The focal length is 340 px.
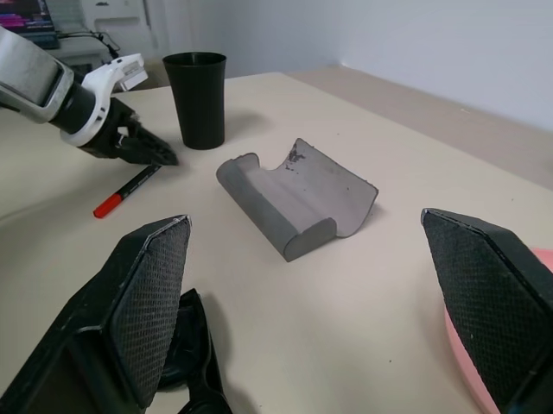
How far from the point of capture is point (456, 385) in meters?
0.215

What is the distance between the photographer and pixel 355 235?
33.3 centimetres

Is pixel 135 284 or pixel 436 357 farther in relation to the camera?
pixel 436 357

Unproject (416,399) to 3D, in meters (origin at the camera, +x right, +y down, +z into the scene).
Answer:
(0.087, 0.119, 0.208)

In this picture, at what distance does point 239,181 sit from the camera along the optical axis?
14.20 inches

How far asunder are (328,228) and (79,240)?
236 millimetres

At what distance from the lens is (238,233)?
0.334 metres

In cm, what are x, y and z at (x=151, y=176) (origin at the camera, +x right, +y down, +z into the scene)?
(-15.0, -3.6, 42.1)

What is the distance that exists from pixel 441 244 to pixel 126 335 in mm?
78

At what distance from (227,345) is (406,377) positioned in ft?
0.392

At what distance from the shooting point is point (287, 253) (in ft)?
0.974

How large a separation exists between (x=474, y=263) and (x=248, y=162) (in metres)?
0.349

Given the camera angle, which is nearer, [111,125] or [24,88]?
[24,88]

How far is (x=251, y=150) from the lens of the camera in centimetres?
48.1

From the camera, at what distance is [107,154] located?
37.4 cm

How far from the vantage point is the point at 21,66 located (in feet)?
0.929

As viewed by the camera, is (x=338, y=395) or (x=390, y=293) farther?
(x=390, y=293)

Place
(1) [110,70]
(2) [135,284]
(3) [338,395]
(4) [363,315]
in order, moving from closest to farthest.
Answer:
(2) [135,284] → (3) [338,395] → (4) [363,315] → (1) [110,70]

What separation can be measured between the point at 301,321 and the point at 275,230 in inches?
3.38

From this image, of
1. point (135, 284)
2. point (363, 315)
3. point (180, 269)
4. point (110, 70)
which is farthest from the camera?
point (110, 70)

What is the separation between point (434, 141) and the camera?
516mm

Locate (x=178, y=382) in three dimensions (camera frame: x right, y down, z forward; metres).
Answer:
(-0.057, 0.106, 0.204)

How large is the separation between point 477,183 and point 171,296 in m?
0.433
